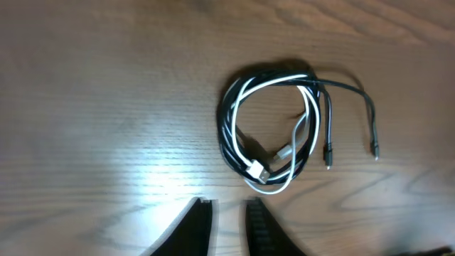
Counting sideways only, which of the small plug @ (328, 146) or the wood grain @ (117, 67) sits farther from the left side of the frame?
the small plug
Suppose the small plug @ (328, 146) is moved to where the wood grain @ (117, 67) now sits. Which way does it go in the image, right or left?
left
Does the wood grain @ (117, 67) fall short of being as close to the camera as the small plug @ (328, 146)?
no
